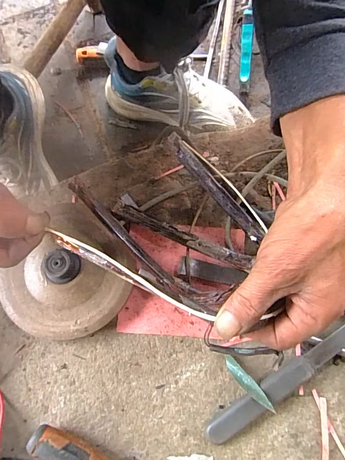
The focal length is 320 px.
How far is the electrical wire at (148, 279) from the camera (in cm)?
25.7
